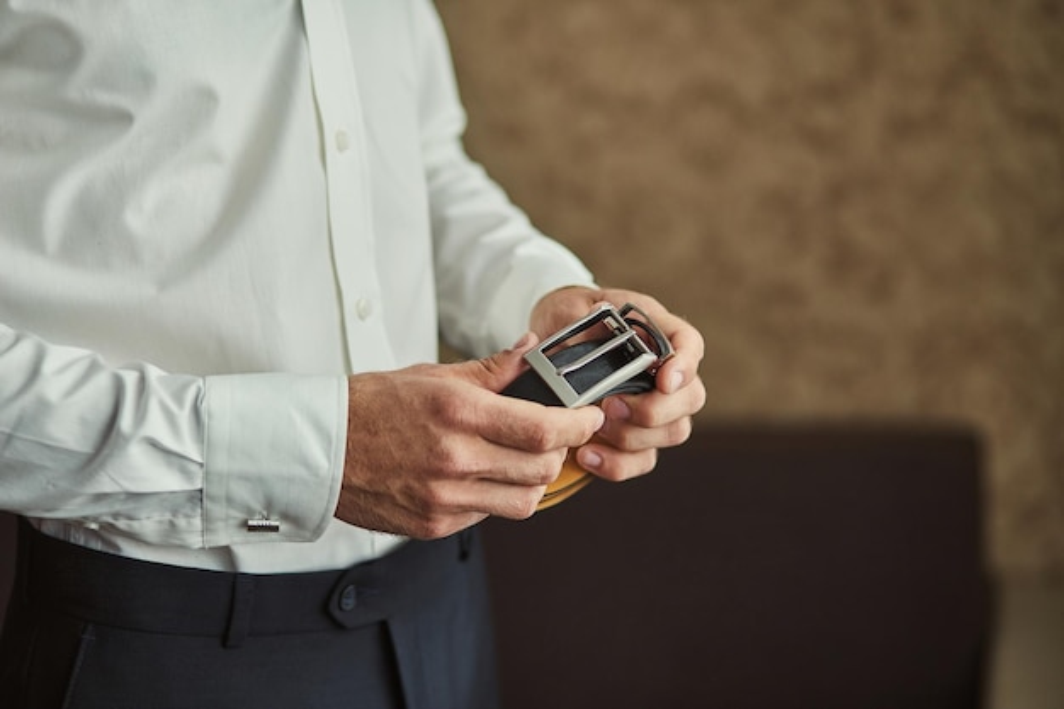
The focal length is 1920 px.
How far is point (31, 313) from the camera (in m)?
1.054
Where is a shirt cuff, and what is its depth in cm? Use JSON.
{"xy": [272, 456], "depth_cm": 100.7}
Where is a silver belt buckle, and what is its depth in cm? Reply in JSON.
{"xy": [614, 342], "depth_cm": 105.0}
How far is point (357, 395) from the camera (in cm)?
101.1
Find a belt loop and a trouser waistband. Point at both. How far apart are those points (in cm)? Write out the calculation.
Belt loop: pixel (240, 609), depth ≈ 108.3 cm
Trouser waistband: pixel (228, 592), depth ≈ 108.5 cm
Offset across the image ≈ 1.2 cm
Depth offset = 108.5 − 108.3 = 0.2 cm
Total distance = √(offset across the image² + depth offset²) = √(1.2² + 0.2²) = 1.2 cm
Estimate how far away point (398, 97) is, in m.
1.190
